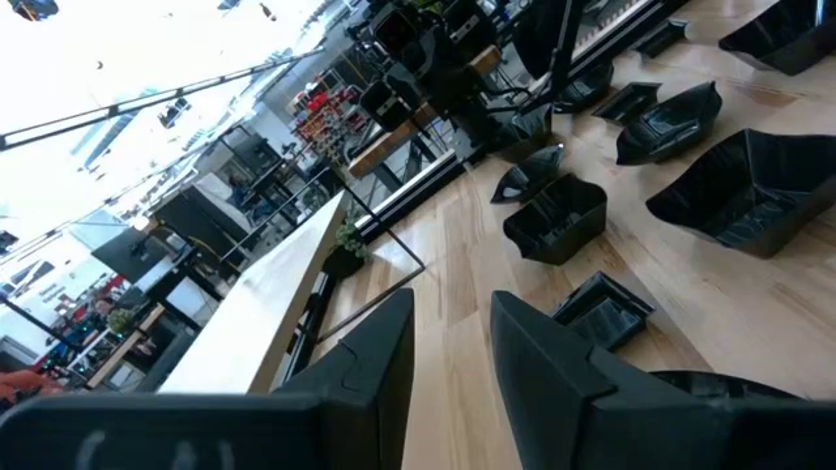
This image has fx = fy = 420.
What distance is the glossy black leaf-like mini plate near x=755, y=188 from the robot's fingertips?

0.308 m

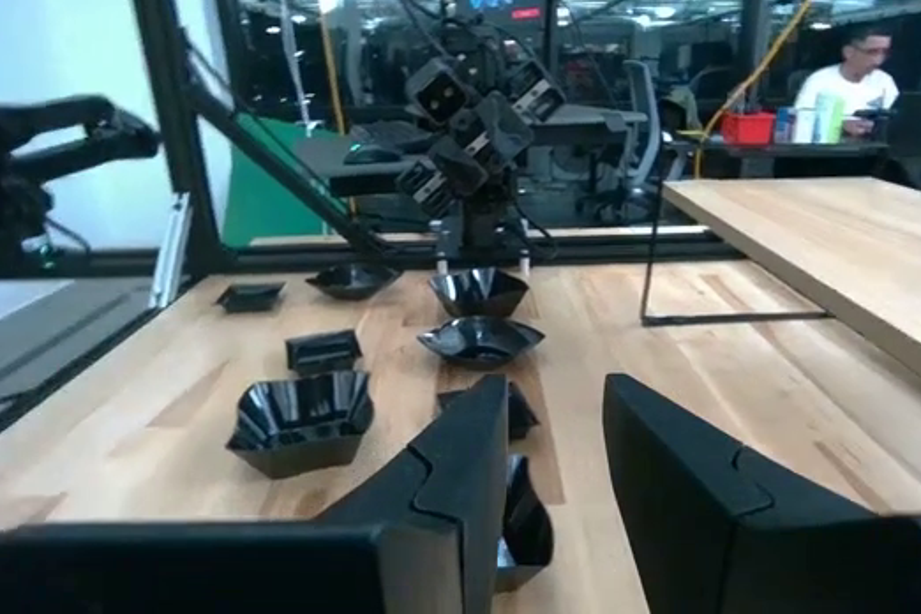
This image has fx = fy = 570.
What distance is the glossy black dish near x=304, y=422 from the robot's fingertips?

0.337 m

